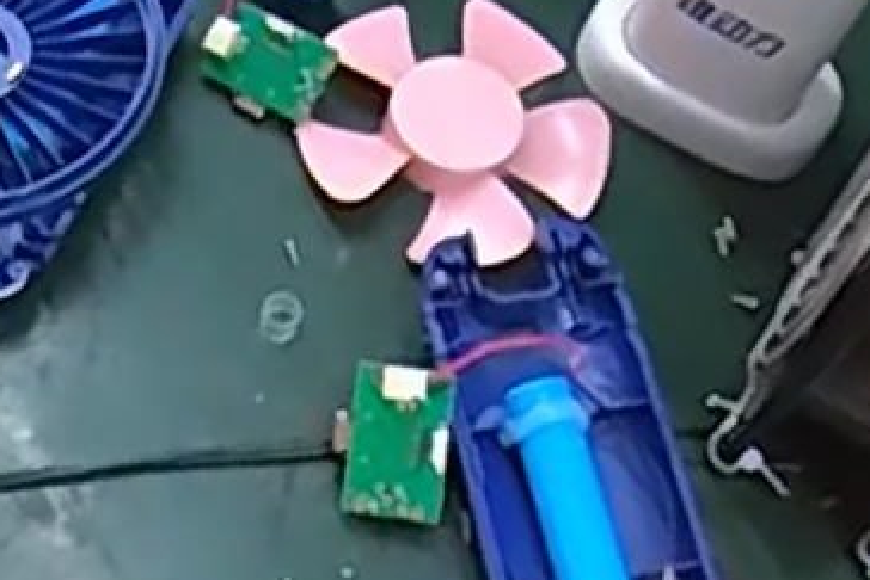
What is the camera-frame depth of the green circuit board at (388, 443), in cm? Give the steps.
Opposite edges: (395, 365), (395, 521)
Physical span across the view ~ 3.2 cm
Span in the image = 521 - 365 = 156 px
Focal length ~ 1620 px
Depth = focal length * physical span / span in the image = 1620 * 3.2 / 156 = 33.2 cm
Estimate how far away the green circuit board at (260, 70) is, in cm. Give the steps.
Opposite edges: (205, 34), (322, 93)
Physical span across the view ~ 3.1 cm
Span in the image = sqrt((322 - 205)**2 + (93 - 34)**2) = 131 px
Depth = focal length * physical span / span in the image = 1620 * 3.1 / 131 = 38.3 cm
